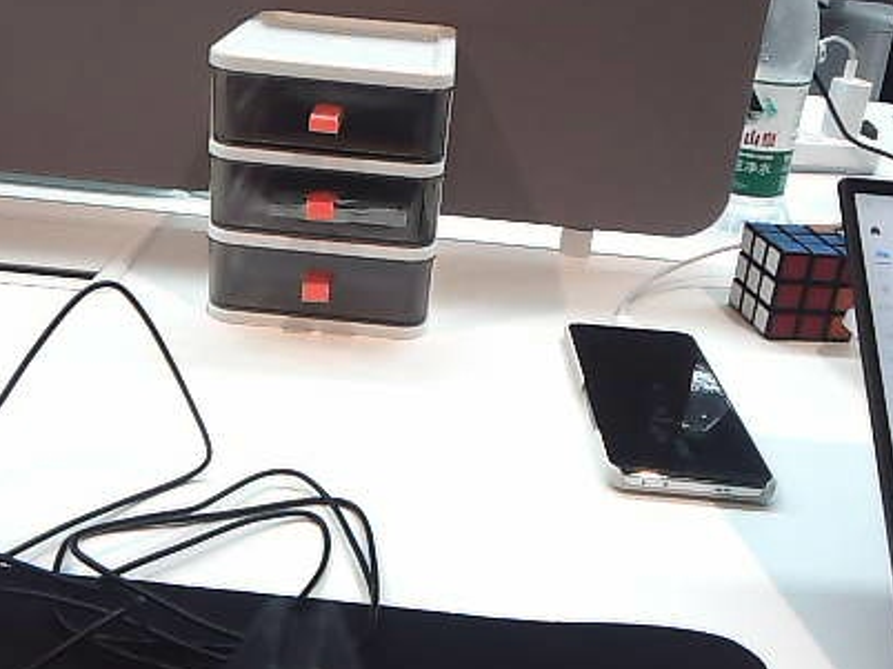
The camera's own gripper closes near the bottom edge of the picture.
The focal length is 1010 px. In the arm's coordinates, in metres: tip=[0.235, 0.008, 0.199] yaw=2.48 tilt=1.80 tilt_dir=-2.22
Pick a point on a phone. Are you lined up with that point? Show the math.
Phone: at (669, 414)
Where the gripper would land, going straight down: below the picture
Gap right in the picture ≈ 0.154 m
Gap up in the picture ≈ 0.382 m
Picture right, in the arm's axes = (cos(yaw), sin(yaw)) = (cos(2.48), sin(2.48)) = (-0.789, 0.614)
Picture up, in the arm's axes = (-sin(yaw), cos(yaw)) = (-0.614, -0.789)
Move = gap right × picture right + gap up × picture up = 0.154 × (-0.789, 0.614) + 0.382 × (-0.614, -0.789) = (-0.356, -0.207) m
Target = tip + move = (0.235, 0.008) + (-0.356, -0.207) = (-0.121, -0.199) m
Length of the move = √((-0.356)² + (-0.207)²) = 0.412 m
Lined up (within 0.02 m)? 0.412 ≥ 0.02, so no
